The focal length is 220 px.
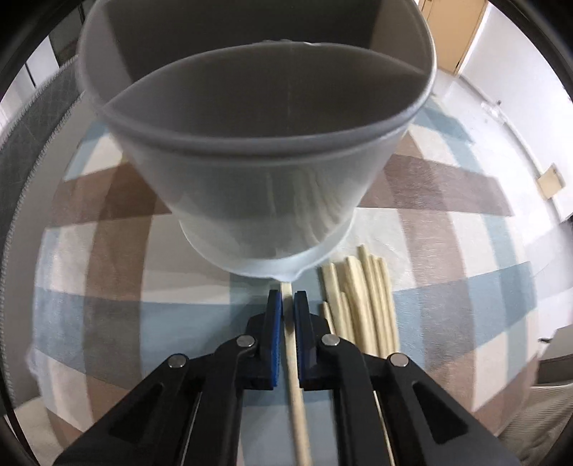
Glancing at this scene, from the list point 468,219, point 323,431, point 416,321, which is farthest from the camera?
point 468,219

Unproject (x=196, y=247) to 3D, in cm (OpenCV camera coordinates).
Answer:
(-5.6, 0.2, 13.0)

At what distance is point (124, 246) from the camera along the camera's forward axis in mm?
131

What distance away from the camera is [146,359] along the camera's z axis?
0.341ft

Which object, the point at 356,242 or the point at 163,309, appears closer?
the point at 163,309

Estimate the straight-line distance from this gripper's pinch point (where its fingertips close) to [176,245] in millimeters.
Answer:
80

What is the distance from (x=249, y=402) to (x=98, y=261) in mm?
149

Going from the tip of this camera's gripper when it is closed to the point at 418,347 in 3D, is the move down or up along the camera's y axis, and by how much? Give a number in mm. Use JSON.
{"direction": "down", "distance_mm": 34}

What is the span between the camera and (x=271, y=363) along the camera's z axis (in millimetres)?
70

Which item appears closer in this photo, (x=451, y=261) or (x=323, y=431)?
(x=323, y=431)

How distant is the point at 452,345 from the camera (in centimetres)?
11.5

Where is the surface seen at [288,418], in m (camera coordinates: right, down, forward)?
(0.001, 0.100, 0.098)

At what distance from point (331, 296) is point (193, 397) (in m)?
0.092

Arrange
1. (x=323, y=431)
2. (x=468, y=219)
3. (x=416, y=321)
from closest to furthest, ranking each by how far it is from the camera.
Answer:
(x=323, y=431)
(x=416, y=321)
(x=468, y=219)

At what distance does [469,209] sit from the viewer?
16.4 cm

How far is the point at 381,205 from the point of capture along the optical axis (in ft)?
0.508

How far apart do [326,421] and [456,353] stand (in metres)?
0.107

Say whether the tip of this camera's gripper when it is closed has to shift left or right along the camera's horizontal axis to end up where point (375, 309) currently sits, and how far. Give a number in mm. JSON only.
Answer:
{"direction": "right", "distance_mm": 53}

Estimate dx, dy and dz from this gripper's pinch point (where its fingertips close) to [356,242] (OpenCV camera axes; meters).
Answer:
(0.047, -0.036, 0.011)

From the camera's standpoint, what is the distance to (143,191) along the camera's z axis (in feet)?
0.491

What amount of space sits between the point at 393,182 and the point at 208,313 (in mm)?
171

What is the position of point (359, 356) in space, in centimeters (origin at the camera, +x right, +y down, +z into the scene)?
(2.6, 3.9, 6.7)

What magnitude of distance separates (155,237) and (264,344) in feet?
0.359

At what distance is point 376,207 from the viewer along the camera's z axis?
15.4 centimetres

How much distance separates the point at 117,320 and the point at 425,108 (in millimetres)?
431

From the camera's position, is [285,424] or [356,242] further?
[356,242]

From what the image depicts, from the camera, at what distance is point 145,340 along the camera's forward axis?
0.356 feet
